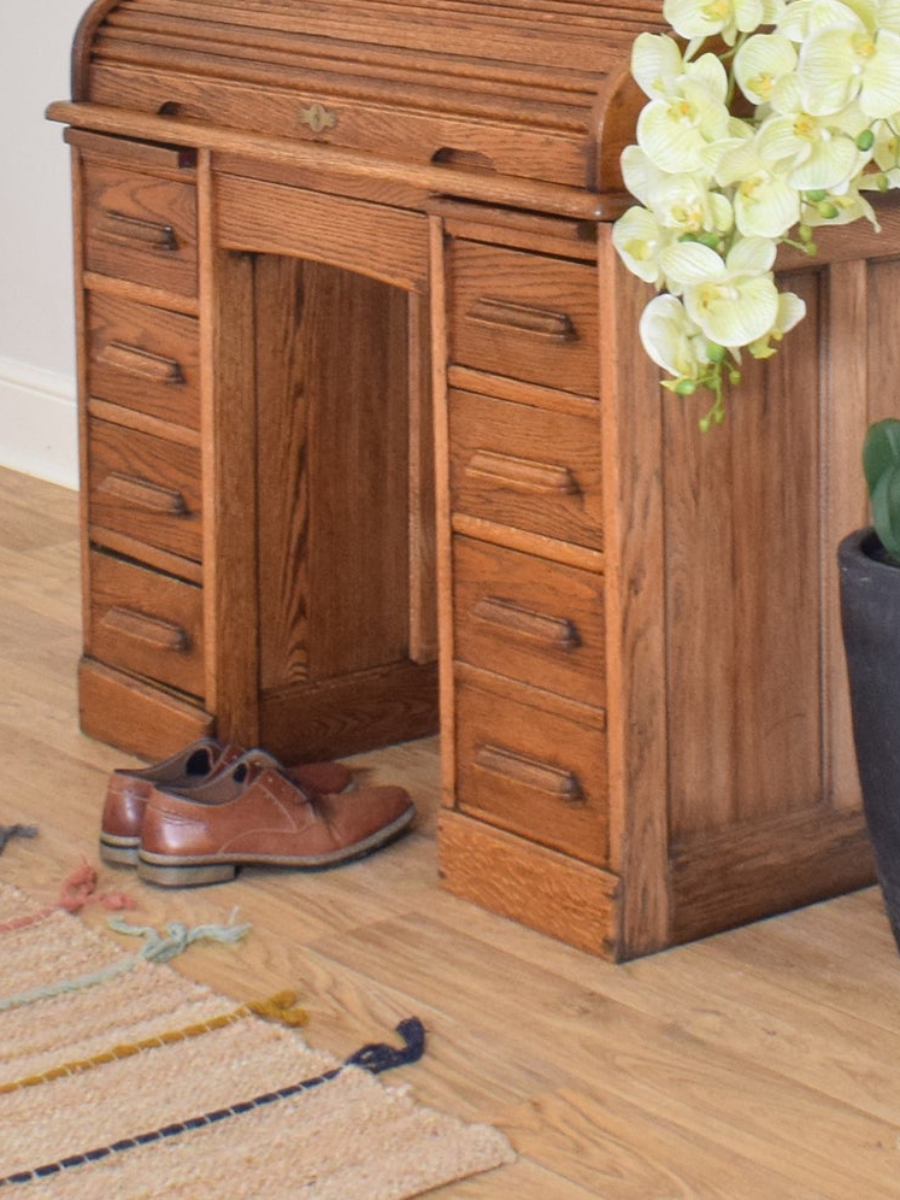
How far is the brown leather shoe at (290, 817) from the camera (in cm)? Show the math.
Edges: (139, 845), (414, 803)
Actual size across the line of sight: about 28.8 cm
Size in pixels = sqrt((414 - 139)^2 + (845 - 803)^2) = 278 px
Focal length: about 2400 px
Depth = focal length * actual size / size in pixels = 2400 * 28.8 / 278 = 248.6 cm
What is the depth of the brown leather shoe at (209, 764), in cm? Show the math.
Edges: (99, 853), (348, 767)
Actual size across the line of sight: about 28.0 cm
Size in pixels = sqrt((348 - 99)^2 + (853 - 767)^2) = 263 px
Depth = focal length * actual size / size in pixels = 2400 * 28.0 / 263 = 255.5 cm
